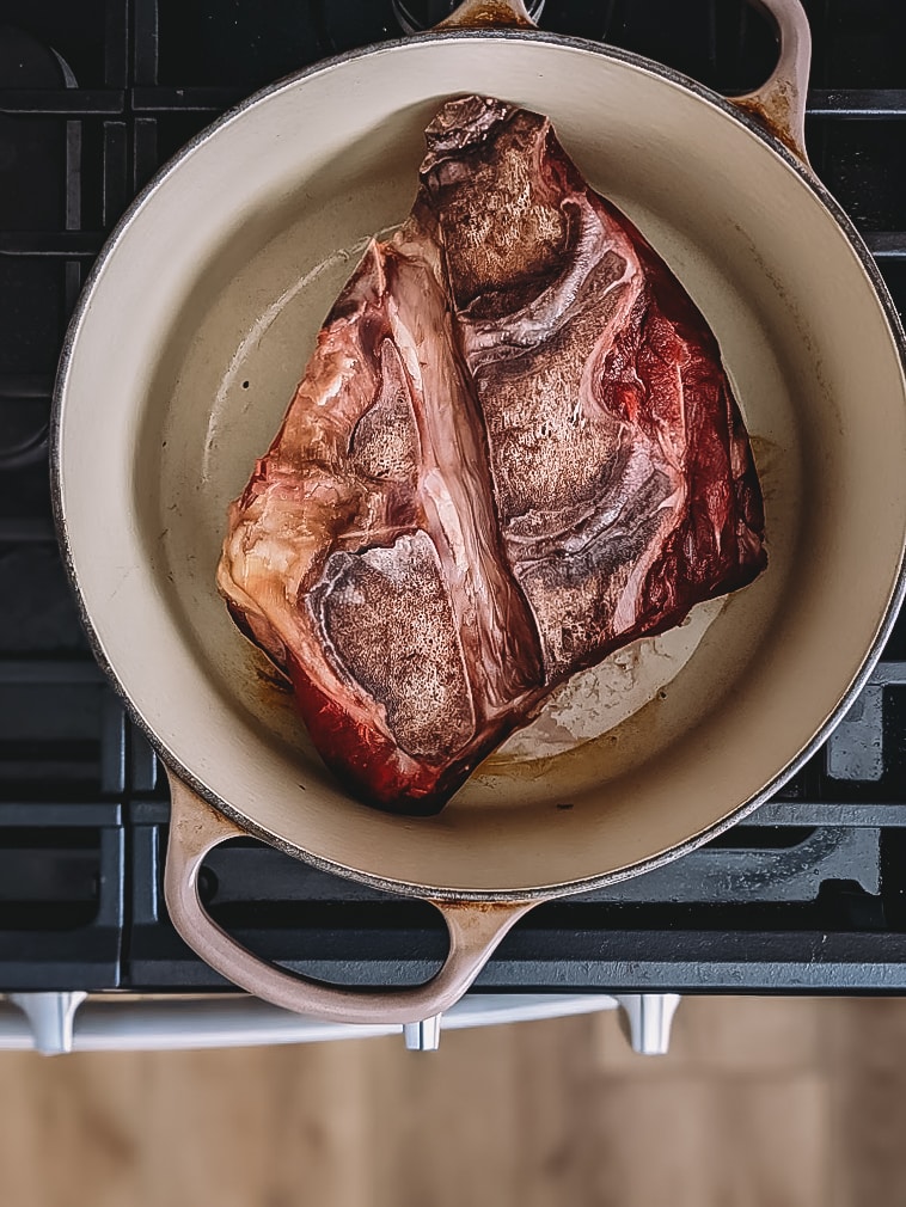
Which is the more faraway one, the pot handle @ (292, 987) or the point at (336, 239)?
the point at (336, 239)
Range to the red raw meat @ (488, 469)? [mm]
511 millimetres
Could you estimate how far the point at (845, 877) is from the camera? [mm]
543 millimetres
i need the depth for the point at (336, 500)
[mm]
517 millimetres
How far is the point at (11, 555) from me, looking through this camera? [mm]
573 millimetres
